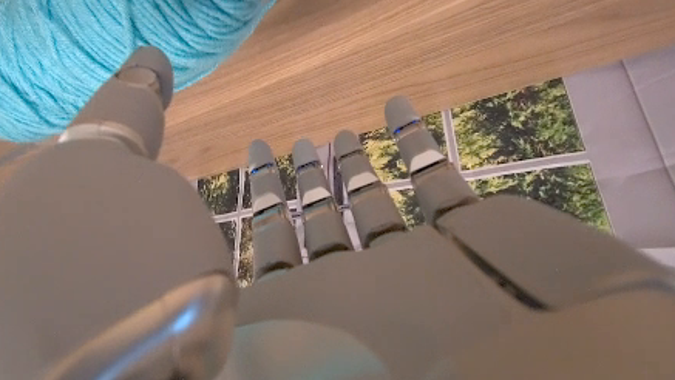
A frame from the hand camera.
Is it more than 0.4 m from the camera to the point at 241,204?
yes
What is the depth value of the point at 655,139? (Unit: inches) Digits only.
15.0
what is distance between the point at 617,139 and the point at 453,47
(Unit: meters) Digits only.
0.179
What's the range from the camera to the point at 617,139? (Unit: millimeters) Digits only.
392
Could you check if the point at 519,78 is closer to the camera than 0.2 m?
no
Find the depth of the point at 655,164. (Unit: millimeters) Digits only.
375
